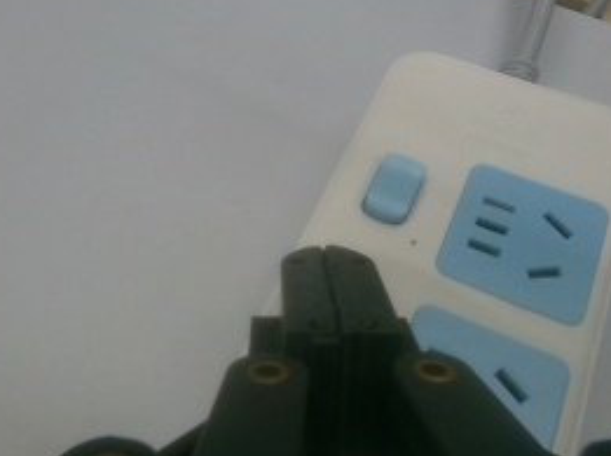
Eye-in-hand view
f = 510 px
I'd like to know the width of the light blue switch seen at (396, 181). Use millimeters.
11 mm
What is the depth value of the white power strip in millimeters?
129 mm
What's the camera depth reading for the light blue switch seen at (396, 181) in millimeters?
131 mm
